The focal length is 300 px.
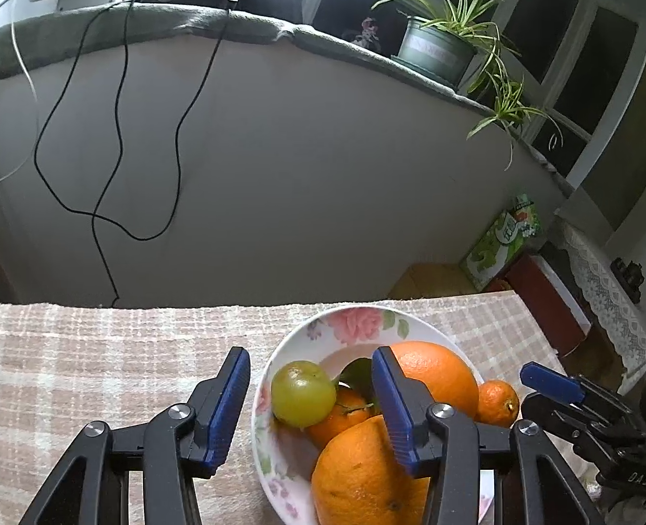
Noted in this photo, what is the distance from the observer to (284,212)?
51.4 centimetres

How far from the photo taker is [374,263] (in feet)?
2.35

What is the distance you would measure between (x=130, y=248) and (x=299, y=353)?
0.41 metres

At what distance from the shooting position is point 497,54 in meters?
0.35

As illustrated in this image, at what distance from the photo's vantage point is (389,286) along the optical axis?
32.63 inches

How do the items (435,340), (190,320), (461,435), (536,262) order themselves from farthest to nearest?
(536,262)
(435,340)
(190,320)
(461,435)

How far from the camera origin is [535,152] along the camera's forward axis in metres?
0.61

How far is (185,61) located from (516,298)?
549 mm

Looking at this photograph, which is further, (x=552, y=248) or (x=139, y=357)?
(x=552, y=248)

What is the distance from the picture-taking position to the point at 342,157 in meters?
0.47

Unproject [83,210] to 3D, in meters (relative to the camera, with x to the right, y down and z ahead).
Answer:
(-0.347, -0.081, 0.332)

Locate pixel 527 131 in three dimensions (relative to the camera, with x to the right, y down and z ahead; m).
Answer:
(1.365, -0.888, 1.520)

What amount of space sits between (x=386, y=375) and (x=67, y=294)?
1.961ft

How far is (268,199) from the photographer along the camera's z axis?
48.3cm

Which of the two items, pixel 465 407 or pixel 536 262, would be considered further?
pixel 536 262

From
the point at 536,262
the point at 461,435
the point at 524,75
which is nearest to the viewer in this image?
the point at 461,435

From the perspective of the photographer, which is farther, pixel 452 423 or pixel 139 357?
pixel 139 357

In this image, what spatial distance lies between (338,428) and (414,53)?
586 mm

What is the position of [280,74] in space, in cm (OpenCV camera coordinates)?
(-5.4, -24.8, 33.8)

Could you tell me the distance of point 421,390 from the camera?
88mm

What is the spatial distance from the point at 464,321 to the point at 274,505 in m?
0.27

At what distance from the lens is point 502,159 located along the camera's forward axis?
1.946 ft

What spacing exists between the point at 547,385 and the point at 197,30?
481 millimetres
